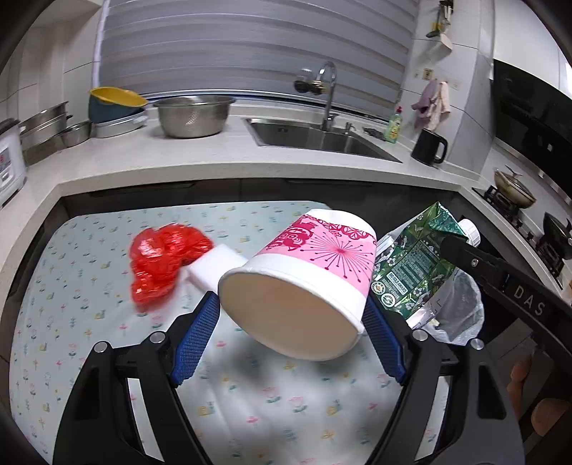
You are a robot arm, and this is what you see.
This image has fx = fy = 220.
depth of the spot at (188, 194) - 18.7 inches
farther one between the spot at (344, 192) and the spot at (324, 141) - the spot at (324, 141)
the spot at (188, 194)–the spot at (320, 190) distance - 13.8 inches
